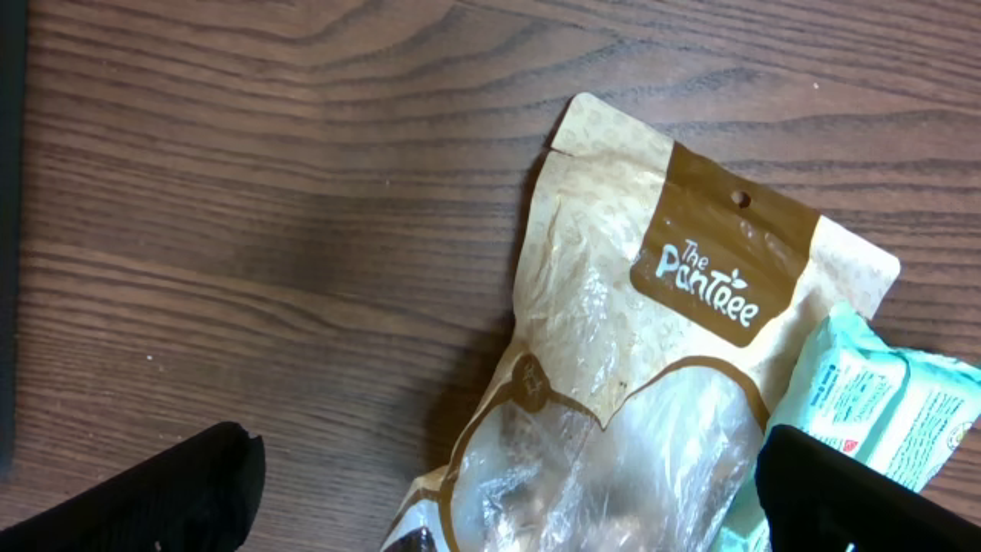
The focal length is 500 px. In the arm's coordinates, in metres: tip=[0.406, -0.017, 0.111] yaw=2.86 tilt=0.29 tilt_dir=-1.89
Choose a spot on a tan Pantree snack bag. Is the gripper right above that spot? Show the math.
Tan Pantree snack bag: pixel (685, 270)
Going straight down, the gripper lands at: (487, 311)
Error right in the picture ≈ 0.073 m
Error up in the picture ≈ 0.022 m
Picture right, in the arm's axes = (cos(yaw), sin(yaw)) = (cos(2.86), sin(2.86)) = (-0.961, 0.278)
Picture up, in the arm's axes = (-sin(yaw), cos(yaw)) = (-0.278, -0.961)
Move = error right · picture right + error up · picture up = 0.073 · (-0.961, 0.278) + 0.022 · (-0.278, -0.961) = (-0.076, -0.001) m
Target = tip + move = (0.406, -0.017) + (-0.076, -0.001) = (0.330, -0.018) m
Length of the move = √((-0.076)² + (-0.001)²) = 0.076 m
Lined up (within 0.02 m)? 0.076 ≥ 0.02, so no
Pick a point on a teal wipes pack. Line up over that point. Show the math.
Teal wipes pack: pixel (880, 399)
Going straight down, the gripper lands at: (487, 311)
Error right in the picture ≈ 0.144 m
Error up in the picture ≈ -0.024 m
Picture right, in the arm's axes = (cos(yaw), sin(yaw)) = (cos(2.86), sin(2.86)) = (-0.961, 0.278)
Picture up, in the arm's axes = (-sin(yaw), cos(yaw)) = (-0.278, -0.961)
Move = error right · picture right + error up · picture up = 0.144 · (-0.961, 0.278) + (-0.024) · (-0.278, -0.961) = (-0.132, 0.063) m
Target = tip + move = (0.406, -0.017) + (-0.132, 0.063) = (0.274, 0.046) m
Length of the move = √((-0.132)² + 0.063²) = 0.146 m
Lined up before moving (within 0.02 m)? 0.146 ≥ 0.02, so no
